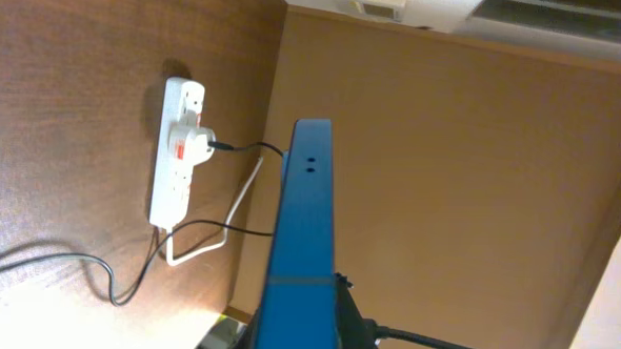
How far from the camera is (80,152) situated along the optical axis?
0.337 m

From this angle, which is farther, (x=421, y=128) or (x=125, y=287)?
(x=421, y=128)

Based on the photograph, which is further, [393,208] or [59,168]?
[393,208]

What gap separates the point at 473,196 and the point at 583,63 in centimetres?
32.4

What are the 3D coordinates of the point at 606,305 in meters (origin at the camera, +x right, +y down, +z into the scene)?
(2.051, 0.907, 2.306)

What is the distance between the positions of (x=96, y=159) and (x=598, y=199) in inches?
34.17

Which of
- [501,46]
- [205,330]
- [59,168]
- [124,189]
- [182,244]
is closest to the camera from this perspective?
[59,168]

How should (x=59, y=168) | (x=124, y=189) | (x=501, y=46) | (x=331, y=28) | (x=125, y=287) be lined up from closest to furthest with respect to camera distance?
(x=59, y=168), (x=124, y=189), (x=125, y=287), (x=501, y=46), (x=331, y=28)

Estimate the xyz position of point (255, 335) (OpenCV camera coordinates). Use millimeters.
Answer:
(-10, 30, 63)

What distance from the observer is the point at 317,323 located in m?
0.072

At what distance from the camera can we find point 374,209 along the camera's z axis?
797mm

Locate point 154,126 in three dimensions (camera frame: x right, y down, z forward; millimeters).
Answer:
(-197, -60, 433)

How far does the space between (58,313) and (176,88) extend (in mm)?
284

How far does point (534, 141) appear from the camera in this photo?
0.686m

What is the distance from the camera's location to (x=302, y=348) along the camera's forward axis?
0.221ft

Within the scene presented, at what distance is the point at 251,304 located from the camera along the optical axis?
960mm

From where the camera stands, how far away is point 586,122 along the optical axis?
2.161 feet

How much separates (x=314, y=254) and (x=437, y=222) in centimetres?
73.8

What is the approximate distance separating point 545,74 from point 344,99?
1.320ft

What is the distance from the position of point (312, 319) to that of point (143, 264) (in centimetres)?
49.2

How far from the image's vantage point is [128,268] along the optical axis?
461 mm

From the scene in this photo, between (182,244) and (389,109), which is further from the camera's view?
(389,109)

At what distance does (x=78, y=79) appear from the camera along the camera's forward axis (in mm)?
313
